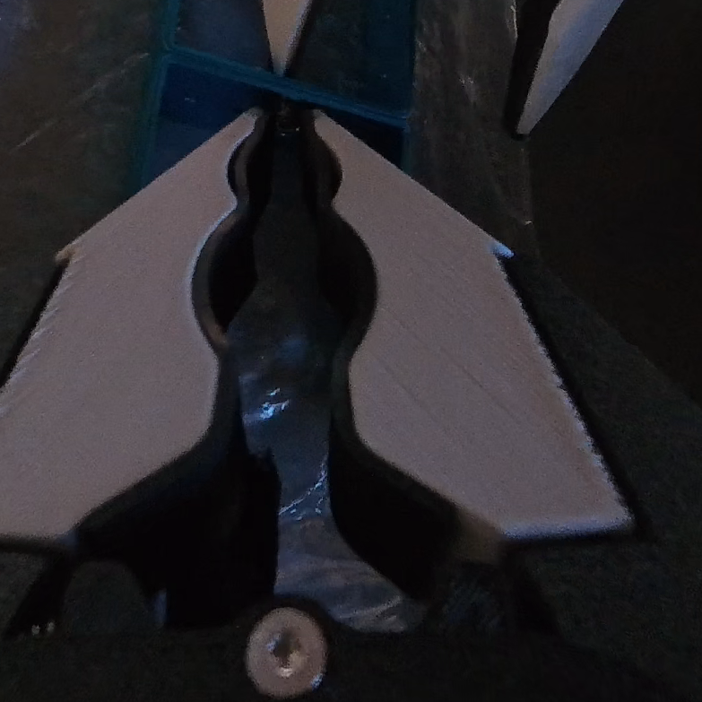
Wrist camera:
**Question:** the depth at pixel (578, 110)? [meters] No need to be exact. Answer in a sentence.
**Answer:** The range from the camera to pixel (578, 110) is 0.21 meters.

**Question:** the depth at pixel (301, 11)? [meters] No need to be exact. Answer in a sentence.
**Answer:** The range from the camera to pixel (301, 11) is 0.13 meters.

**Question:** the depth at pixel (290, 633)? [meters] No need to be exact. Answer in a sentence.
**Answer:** The range from the camera to pixel (290, 633) is 0.06 meters.

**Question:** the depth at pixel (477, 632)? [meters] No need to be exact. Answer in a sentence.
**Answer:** The range from the camera to pixel (477, 632) is 0.06 meters.

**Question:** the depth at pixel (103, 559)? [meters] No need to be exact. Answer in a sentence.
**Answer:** The range from the camera to pixel (103, 559) is 0.07 meters.

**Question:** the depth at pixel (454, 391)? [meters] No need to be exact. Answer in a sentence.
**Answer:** The range from the camera to pixel (454, 391) is 0.08 meters.

